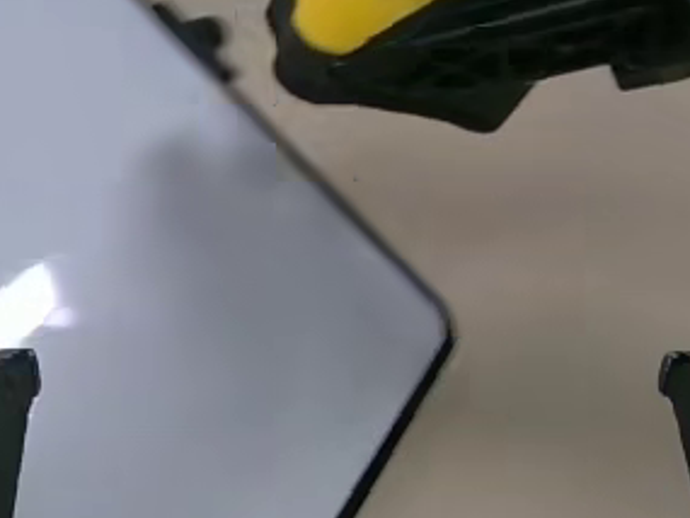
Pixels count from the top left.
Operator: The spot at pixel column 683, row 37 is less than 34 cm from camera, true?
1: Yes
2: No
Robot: 1
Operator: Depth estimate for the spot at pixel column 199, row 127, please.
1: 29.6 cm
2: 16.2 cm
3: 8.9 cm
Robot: 1
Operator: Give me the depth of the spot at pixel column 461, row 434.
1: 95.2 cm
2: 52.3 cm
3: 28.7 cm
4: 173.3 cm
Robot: 3
